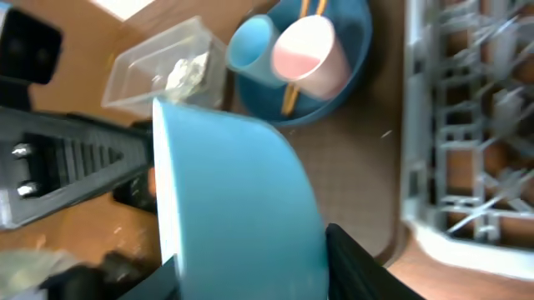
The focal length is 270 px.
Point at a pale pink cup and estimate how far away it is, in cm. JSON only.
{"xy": [301, 58], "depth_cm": 33.9}
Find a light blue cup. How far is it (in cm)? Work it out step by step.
Position in the image: (254, 37)
Endpoints: (249, 19), (257, 80)
Size in the image = √((257 − 249)² + (80 − 19)²) = 62 px
Real size ≈ 8.3 cm
Distance from the camera = focal length × real size / size in the image = 270 × 8.3 / 62 = 36.1 cm
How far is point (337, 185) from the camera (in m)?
0.325
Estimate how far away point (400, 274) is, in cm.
26.5
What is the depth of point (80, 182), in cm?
15.7
